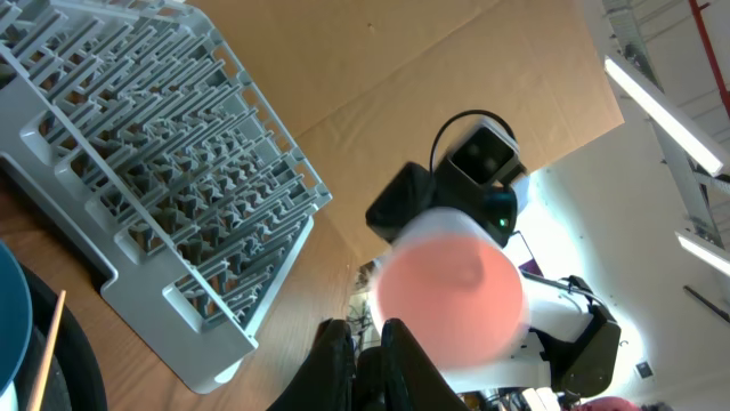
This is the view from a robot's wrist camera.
Prompt: With the gripper fixed, is moving the wooden chopstick at [41, 377] to the right what it would take to align them? (yes/no)
Response: yes

Prompt: how far and which way, in camera directions (left/right, up/down, forward/back), is the wooden chopstick at [41, 377] from the light blue bowl at [16, 314]?
Response: right by 0.6 centimetres, down by 5.3 centimetres and forward by 1.4 centimetres

